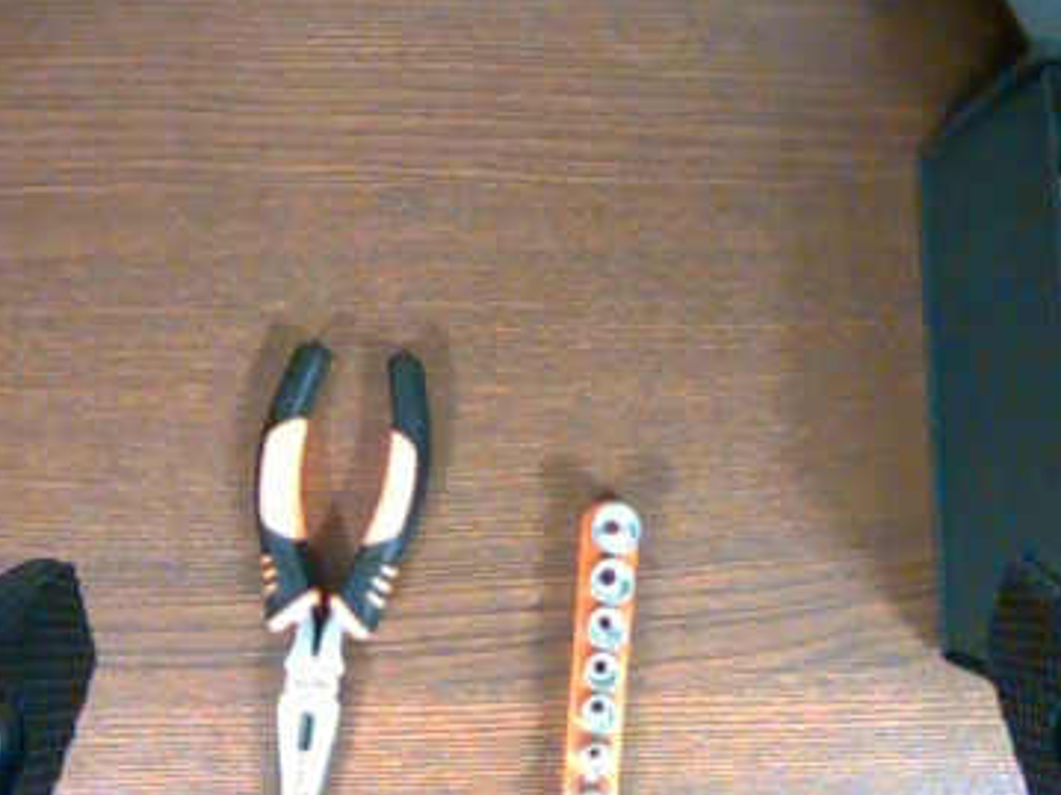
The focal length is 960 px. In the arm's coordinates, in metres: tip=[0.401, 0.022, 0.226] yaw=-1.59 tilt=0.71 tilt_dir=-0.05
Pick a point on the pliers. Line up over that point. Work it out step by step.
Pliers: pixel (323, 616)
Spot straight below the gripper: (523, 540)
Gap right in the picture ≈ -0.064 m
Gap up in the picture ≈ -0.023 m
Picture right, in the arm's axes = (cos(yaw), sin(yaw)) = (cos(-1.59), sin(-1.59)) = (-0.019, -1.000)
Picture up, in the arm's axes = (-sin(yaw), cos(yaw)) = (1.000, -0.019)
Move = gap right × picture right + gap up × picture up = -0.064 × (-0.019, -1.000) + (-0.023) × (1.000, -0.019) = (-0.022, 0.064) m
Goal = tip + move = (0.401, 0.022) + (-0.022, 0.064) = (0.379, 0.086) m
Distance to move = √((-0.022)² + 0.064²) = 0.068 m
Lined up already (within 0.02 m)? 0.068 ≥ 0.02, so no
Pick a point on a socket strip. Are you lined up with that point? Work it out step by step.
Socket strip: pixel (613, 527)
Spot straight below the gripper: (523, 540)
Gap right in the picture ≈ 0.029 m
Gap up in the picture ≈ 0.005 m
Picture right, in the arm's axes = (cos(yaw), sin(yaw)) = (cos(-1.59), sin(-1.59)) = (-0.019, -1.000)
Picture up, in the arm's axes = (-sin(yaw), cos(yaw)) = (1.000, -0.019)
Move = gap right × picture right + gap up × picture up = 0.029 × (-0.019, -1.000) + 0.005 × (1.000, -0.019) = (0.004, -0.029) m
Goal = tip + move = (0.401, 0.022) + (0.004, -0.029) = (0.405, -0.007) m
Distance to move = √(0.004² + (-0.029)²) = 0.029 m
Lined up (within 0.02 m)? 0.029 ≥ 0.02, so no
